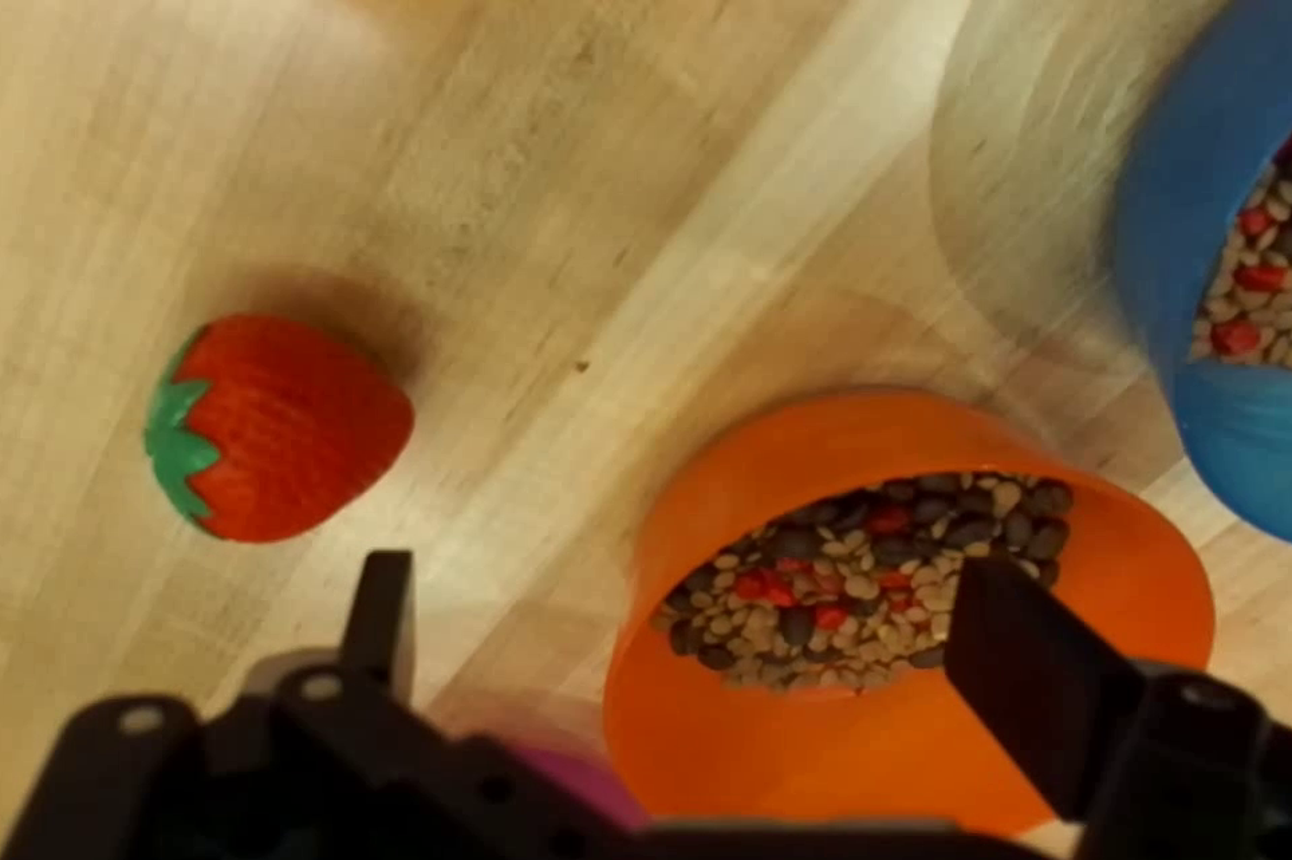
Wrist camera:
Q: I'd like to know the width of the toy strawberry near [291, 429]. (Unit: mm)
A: It measures about 41 mm.
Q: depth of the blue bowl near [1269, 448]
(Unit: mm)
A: I'd say 193 mm.
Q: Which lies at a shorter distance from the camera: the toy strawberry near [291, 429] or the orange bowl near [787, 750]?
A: Going with the toy strawberry.
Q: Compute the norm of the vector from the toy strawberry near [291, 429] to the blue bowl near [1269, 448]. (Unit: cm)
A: Looks like 19 cm.
